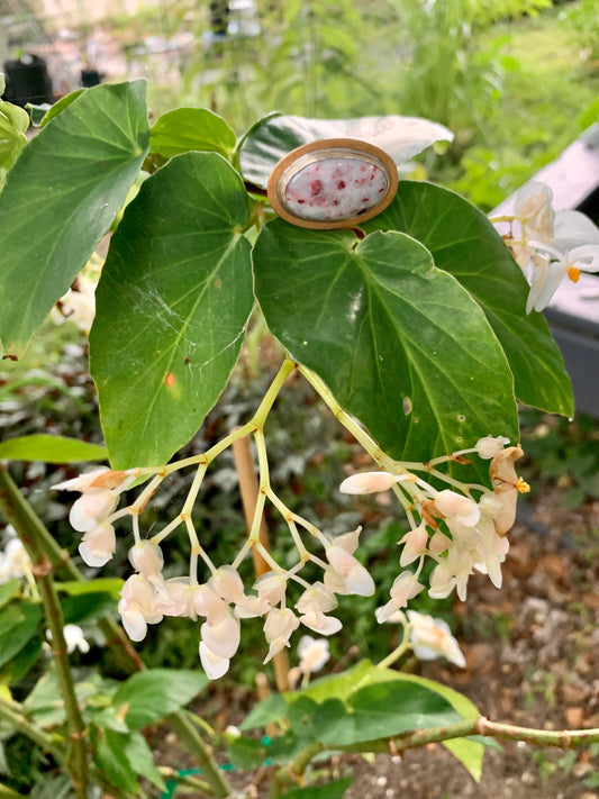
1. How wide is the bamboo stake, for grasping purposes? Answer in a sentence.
The breadth of the bamboo stake is about 0.9 cm.
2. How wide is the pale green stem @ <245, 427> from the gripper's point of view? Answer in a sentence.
The real-world width of the pale green stem @ <245, 427> is close to 0.3 cm.
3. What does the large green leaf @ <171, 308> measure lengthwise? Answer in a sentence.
Along its longest axis, the large green leaf @ <171, 308> measures 10.0 cm.
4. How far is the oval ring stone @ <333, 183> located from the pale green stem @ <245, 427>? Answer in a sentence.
The straight-line distance between the oval ring stone @ <333, 183> and the pale green stem @ <245, 427> is 8.4 cm.
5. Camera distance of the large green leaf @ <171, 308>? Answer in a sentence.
The picture puts the large green leaf @ <171, 308> at a depth of 33.7 cm.
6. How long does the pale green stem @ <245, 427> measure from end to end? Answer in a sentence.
Along its longest axis, the pale green stem @ <245, 427> measures 5.5 cm.
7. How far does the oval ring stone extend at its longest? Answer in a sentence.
Based on the photo, the length of the oval ring stone is estimated at 4.2 cm.
